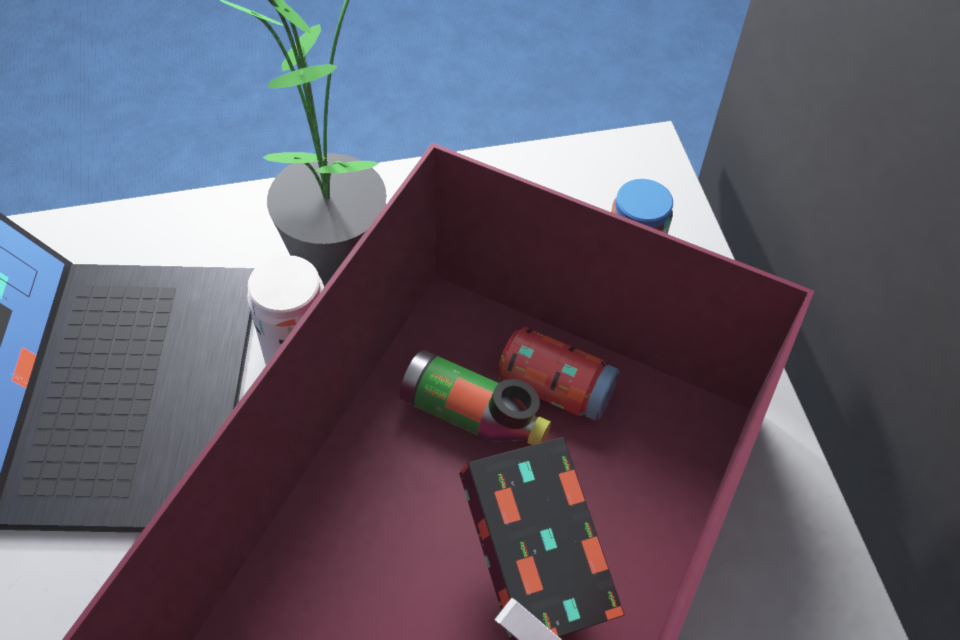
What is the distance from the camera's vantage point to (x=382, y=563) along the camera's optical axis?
1005 millimetres

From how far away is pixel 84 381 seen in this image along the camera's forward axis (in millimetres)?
1104

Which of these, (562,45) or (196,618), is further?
(562,45)

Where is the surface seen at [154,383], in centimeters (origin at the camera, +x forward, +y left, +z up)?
(110.5, 35.3, -6.9)

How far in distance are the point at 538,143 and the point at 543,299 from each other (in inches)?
11.40

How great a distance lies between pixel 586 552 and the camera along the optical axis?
907 millimetres

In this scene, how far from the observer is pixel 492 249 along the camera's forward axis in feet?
3.657

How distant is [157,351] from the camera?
3.697 ft

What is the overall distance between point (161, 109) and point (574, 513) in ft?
5.541

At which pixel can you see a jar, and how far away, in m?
[559, 372], 1.064 m

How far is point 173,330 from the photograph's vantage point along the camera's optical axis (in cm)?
114.4

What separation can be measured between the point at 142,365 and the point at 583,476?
0.495 metres

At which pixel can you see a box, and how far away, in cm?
[540, 537], 90.4 cm

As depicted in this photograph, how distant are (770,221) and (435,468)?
548 millimetres

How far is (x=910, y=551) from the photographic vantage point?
108.7 cm

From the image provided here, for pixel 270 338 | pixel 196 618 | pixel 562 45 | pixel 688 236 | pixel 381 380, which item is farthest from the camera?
pixel 562 45

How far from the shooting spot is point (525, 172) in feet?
4.300

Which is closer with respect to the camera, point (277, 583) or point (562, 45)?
point (277, 583)

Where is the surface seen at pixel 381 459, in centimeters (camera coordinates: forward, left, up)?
(106.9, 10.4, -14.7)
